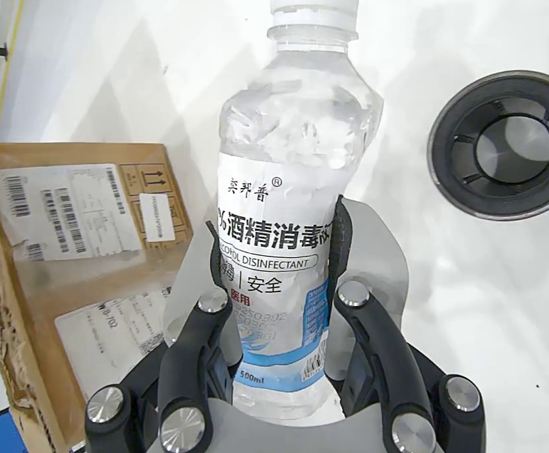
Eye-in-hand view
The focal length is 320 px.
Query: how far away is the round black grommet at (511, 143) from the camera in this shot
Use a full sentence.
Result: The estimated depth of the round black grommet at (511, 143) from the camera is 14.8 centimeters.
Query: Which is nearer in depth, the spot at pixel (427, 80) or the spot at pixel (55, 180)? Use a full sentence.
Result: From the camera's viewpoint, the closer of the spot at pixel (427, 80) and the spot at pixel (55, 180) is the spot at pixel (427, 80).
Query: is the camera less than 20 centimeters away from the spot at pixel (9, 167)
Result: No
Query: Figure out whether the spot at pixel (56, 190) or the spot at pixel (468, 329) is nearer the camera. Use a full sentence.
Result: Between the spot at pixel (468, 329) and the spot at pixel (56, 190), the lens is nearest to the spot at pixel (468, 329).
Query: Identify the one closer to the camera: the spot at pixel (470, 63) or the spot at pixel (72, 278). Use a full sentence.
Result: Of the spot at pixel (72, 278) and the spot at pixel (470, 63), the one nearer the lens is the spot at pixel (470, 63).
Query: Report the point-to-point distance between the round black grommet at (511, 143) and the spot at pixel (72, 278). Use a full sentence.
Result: A straight line from the round black grommet at (511, 143) to the spot at pixel (72, 278) would be 33.6 centimeters long.
